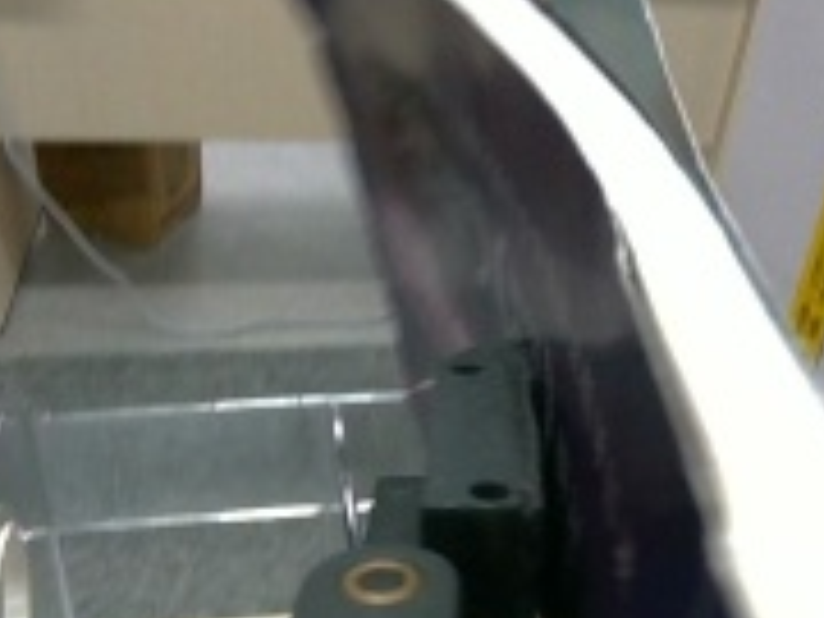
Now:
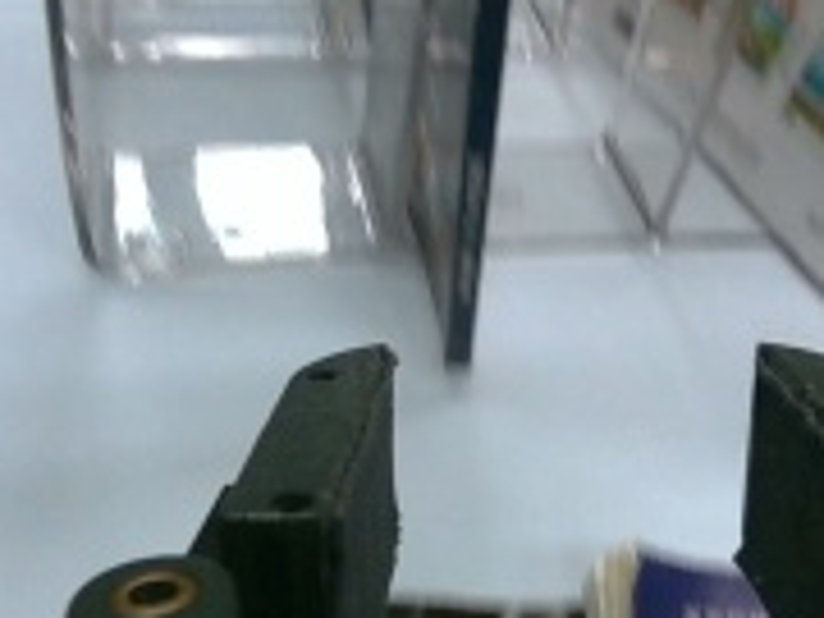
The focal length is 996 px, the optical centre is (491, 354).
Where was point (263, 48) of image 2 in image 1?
out of view
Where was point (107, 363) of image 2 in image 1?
out of view
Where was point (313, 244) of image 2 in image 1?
out of view
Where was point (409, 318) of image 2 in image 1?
out of view
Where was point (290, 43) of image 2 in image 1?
out of view
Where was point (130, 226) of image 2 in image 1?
out of view
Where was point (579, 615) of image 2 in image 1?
out of view
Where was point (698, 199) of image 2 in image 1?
out of view
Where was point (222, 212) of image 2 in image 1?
out of view
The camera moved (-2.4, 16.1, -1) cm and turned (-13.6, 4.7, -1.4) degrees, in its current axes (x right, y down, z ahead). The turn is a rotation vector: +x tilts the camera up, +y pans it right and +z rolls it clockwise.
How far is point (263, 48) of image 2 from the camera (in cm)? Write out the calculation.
Same point in image 1: out of view, so can't triangulate
Depth ≈ 33.4 cm
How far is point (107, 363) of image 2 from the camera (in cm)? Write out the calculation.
Same point in image 1: out of view, so can't triangulate
Depth ≈ 23.8 cm
